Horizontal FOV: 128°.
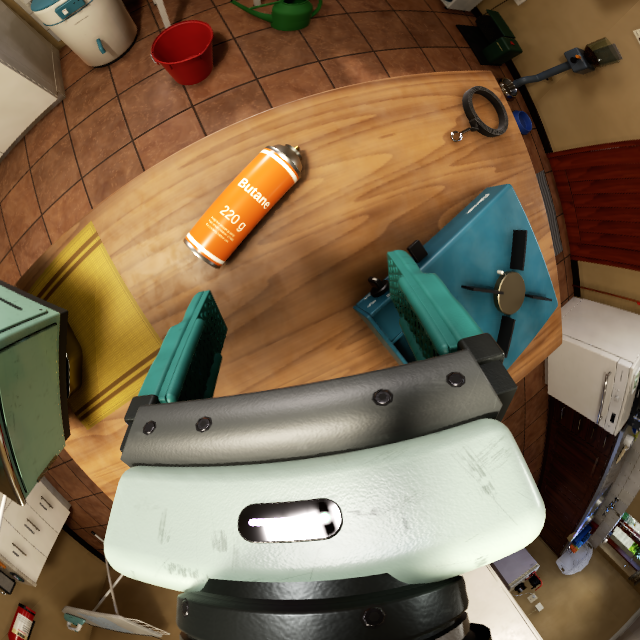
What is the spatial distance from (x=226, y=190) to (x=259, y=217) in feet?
0.184

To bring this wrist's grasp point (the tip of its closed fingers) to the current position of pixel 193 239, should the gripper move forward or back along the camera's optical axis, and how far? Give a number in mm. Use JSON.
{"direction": "forward", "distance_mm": 168}

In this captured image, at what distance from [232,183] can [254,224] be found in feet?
0.202

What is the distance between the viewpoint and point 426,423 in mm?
53

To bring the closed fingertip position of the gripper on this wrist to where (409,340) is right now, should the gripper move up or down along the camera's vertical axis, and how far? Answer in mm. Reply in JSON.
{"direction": "down", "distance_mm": 24}

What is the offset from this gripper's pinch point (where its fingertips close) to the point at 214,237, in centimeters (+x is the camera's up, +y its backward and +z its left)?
(8.5, -16.9, 11.8)

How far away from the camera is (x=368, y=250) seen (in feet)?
1.391

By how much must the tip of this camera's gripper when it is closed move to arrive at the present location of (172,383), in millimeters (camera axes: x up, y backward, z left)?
(-38, 60, 43)

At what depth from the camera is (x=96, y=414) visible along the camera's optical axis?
1.326 ft

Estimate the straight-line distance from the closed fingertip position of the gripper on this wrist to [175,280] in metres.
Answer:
0.310

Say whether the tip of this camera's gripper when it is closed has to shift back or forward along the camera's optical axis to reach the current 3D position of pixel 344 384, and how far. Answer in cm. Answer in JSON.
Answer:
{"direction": "back", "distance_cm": 8.6}

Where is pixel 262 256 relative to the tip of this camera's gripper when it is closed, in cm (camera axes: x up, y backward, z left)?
(7.6, -24.6, 7.2)

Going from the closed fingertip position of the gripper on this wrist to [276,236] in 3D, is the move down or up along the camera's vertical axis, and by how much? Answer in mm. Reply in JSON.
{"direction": "up", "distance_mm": 104}

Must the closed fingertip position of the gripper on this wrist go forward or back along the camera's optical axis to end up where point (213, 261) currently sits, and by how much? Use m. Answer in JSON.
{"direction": "forward", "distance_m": 0.184}

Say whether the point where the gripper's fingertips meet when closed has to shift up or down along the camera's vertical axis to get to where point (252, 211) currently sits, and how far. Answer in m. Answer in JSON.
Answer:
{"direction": "up", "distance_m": 0.118}

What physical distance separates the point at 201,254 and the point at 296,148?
0.188 meters

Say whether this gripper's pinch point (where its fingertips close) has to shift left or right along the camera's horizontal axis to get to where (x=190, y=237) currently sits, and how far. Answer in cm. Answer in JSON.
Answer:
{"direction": "left", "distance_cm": 15.2}

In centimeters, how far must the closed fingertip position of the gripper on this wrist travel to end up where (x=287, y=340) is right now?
29.0

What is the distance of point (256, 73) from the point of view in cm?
101.1

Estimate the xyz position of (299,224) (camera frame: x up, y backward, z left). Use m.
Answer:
(0.137, -0.396, 0.030)
